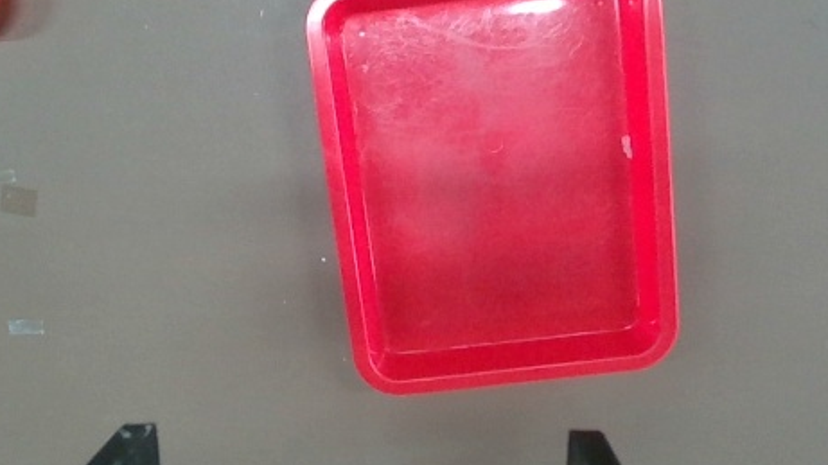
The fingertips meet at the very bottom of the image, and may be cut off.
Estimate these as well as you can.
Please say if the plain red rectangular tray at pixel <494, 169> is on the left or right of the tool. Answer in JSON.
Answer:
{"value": "right"}
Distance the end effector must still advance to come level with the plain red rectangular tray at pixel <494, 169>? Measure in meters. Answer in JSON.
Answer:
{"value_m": 0.404}
